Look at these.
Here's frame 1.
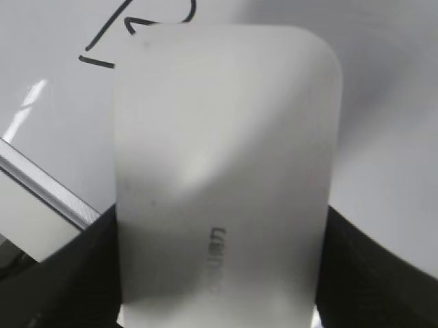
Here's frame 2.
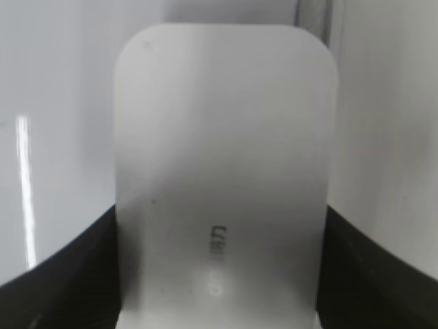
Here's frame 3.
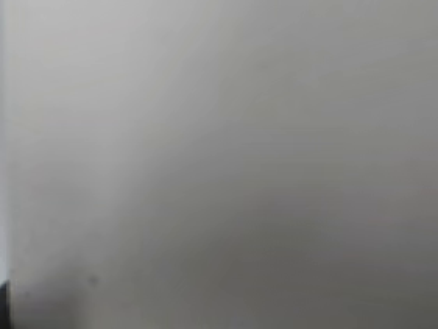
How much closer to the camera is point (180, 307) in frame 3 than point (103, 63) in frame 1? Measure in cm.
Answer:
14.4
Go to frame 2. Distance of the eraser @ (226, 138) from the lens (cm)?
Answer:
9.0
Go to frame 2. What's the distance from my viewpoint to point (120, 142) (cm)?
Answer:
9.2
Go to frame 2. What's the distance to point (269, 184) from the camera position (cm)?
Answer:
9.2
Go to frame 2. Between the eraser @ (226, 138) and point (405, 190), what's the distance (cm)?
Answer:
10.5
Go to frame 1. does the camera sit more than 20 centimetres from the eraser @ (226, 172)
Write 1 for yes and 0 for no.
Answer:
0
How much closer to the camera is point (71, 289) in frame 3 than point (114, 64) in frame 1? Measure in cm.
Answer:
14.1
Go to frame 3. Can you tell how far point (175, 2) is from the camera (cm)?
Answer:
8.8
